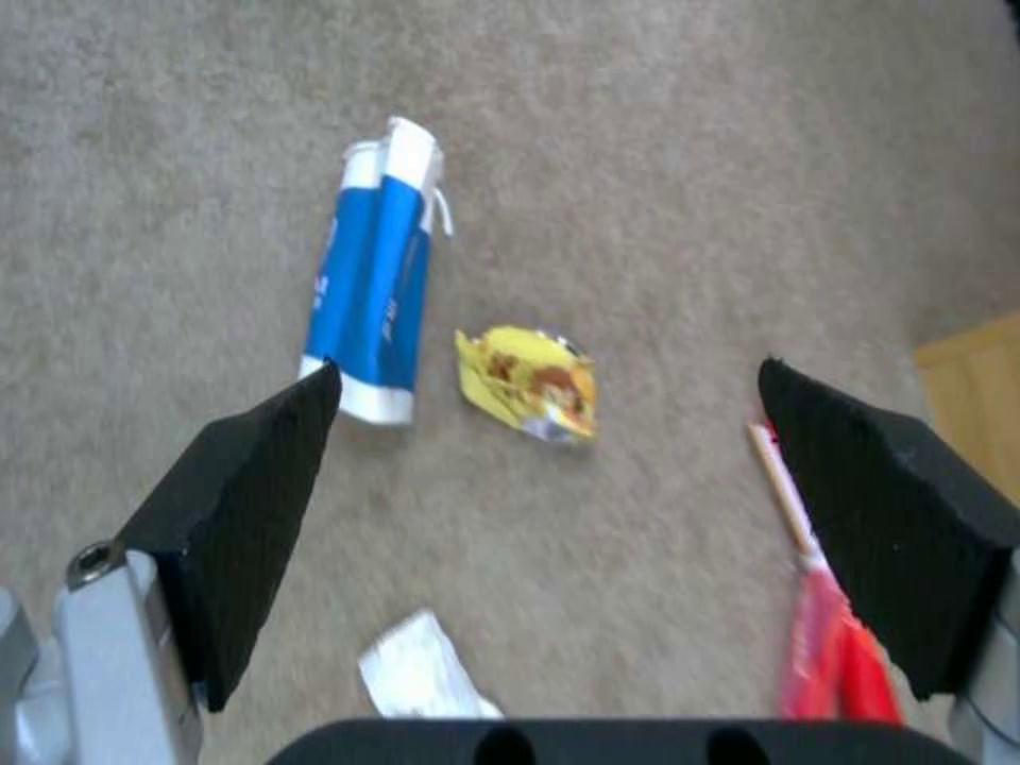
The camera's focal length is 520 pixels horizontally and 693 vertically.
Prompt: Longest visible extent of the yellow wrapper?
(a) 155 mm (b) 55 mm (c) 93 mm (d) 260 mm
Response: c

